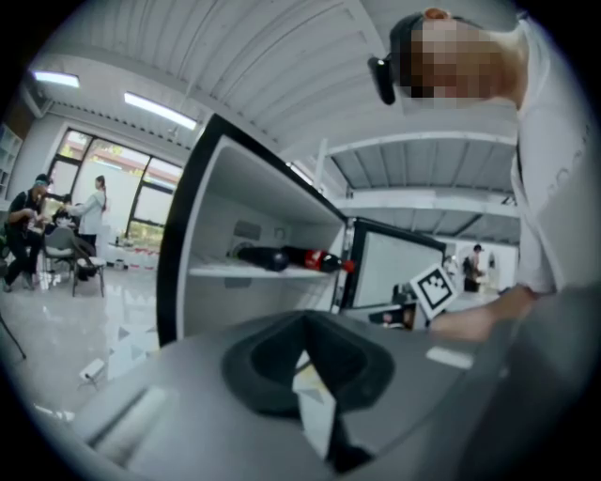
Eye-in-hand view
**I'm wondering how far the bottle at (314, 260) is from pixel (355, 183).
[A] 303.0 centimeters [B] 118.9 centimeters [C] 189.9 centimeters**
B

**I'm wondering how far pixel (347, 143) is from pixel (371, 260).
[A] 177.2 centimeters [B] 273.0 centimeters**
A

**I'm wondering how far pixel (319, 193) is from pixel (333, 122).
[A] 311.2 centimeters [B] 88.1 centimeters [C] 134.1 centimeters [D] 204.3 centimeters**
D

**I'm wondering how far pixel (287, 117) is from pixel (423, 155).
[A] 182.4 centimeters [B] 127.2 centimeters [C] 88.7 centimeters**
A

